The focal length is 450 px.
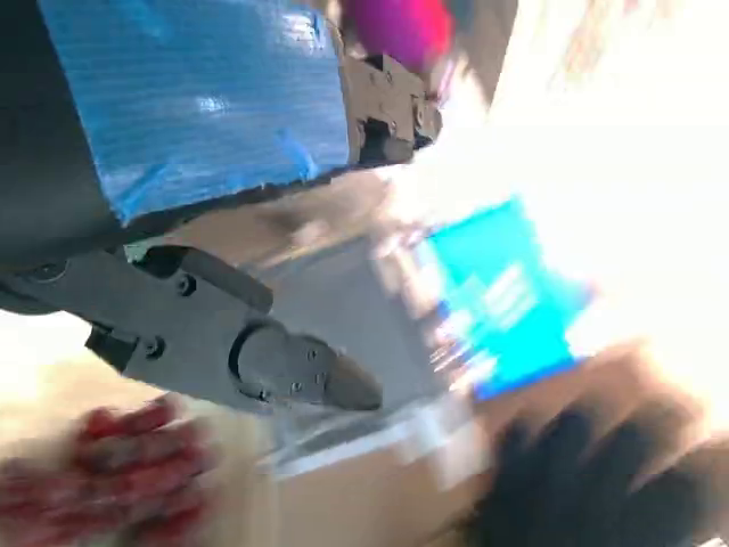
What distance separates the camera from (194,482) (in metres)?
0.25

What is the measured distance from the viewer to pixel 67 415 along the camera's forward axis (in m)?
0.26

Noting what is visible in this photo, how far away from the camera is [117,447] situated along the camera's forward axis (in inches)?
8.53

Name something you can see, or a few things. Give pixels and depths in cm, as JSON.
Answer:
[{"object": "grapes", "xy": [108, 474], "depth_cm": 21.2}]

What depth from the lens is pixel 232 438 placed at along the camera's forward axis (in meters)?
0.34

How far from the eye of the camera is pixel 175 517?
0.799 feet

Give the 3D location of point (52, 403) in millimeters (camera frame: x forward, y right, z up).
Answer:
(254, -178, -73)

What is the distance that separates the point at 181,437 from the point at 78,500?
2.25 inches

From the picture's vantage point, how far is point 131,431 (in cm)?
23.5

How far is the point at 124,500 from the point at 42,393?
89 mm

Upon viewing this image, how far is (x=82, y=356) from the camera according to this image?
11.12 inches

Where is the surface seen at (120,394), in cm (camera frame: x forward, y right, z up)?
(29.9, -16.4, -8.0)

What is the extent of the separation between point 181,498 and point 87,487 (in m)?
0.05

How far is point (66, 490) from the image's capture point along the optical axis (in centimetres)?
20.1
